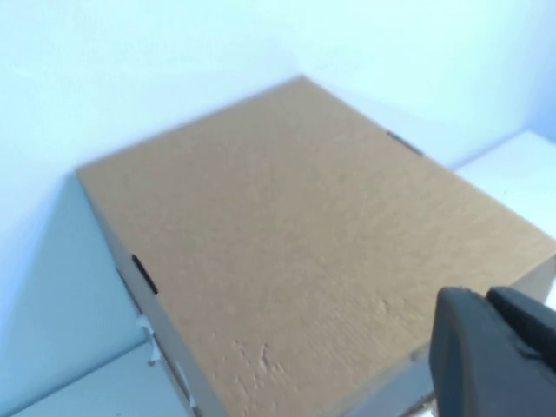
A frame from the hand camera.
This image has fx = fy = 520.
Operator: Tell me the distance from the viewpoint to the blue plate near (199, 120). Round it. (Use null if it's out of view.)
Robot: null
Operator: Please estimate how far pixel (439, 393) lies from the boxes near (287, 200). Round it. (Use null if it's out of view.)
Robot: 35cm
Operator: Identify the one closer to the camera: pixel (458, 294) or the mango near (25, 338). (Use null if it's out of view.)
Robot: null
